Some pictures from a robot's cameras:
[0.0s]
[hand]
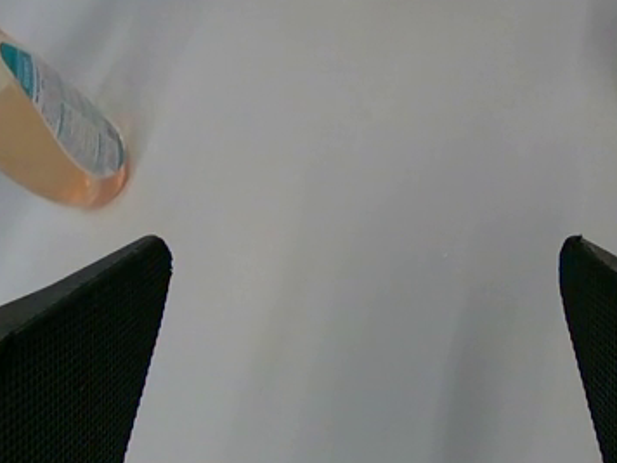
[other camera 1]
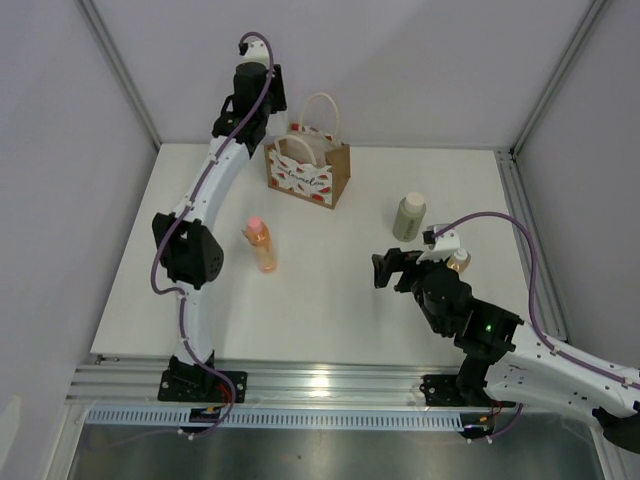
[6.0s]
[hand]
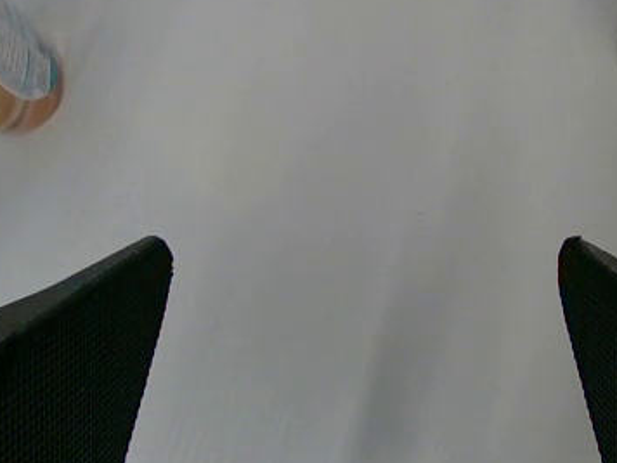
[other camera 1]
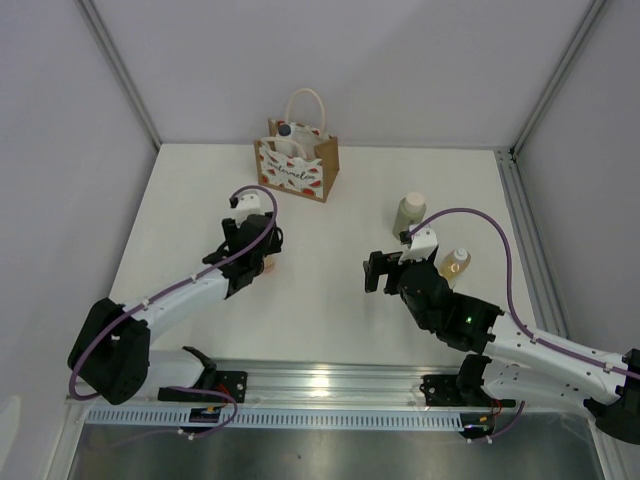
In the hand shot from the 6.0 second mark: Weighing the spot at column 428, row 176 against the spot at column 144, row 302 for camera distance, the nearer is the spot at column 144, row 302.
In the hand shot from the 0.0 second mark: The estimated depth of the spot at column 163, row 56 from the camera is 52.8 cm.
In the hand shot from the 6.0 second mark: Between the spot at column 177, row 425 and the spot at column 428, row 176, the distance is 18.0 cm.
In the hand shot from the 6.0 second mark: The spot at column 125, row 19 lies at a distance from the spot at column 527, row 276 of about 29.9 cm.
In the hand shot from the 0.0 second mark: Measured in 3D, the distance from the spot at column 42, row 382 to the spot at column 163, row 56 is 46.1 cm.
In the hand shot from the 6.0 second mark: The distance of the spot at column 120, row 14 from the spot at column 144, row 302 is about 35.4 cm.
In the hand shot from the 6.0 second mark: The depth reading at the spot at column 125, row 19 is 44.2 cm.
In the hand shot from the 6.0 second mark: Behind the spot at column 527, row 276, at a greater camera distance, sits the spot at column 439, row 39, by 5.3 cm.
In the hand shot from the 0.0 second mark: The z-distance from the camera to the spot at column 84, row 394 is 11.5 cm.
